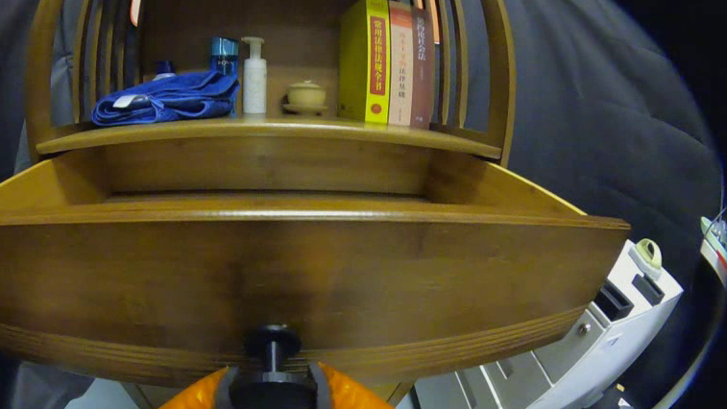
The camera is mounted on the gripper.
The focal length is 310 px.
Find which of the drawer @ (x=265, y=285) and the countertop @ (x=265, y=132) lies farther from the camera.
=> countertop
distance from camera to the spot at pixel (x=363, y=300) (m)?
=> 0.151
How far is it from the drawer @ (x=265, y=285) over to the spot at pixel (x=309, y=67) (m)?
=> 0.641
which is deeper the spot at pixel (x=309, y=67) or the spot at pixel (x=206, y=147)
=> spot at pixel (x=309, y=67)
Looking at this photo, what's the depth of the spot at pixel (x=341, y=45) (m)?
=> 0.623
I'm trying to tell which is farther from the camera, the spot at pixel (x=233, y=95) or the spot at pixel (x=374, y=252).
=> spot at pixel (x=233, y=95)
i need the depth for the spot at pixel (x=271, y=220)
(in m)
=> 0.125
